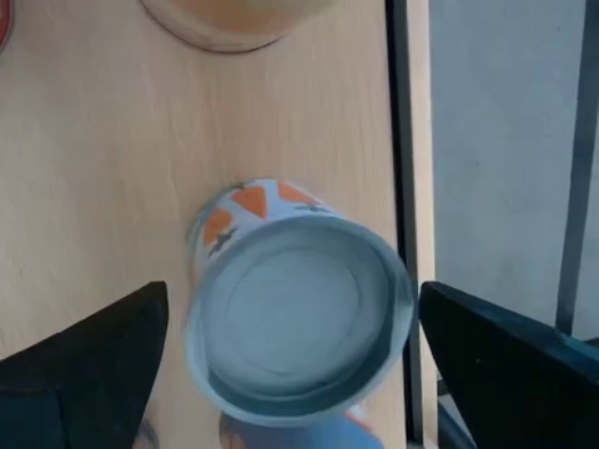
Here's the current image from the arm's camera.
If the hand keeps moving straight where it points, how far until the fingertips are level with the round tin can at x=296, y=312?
1.1cm
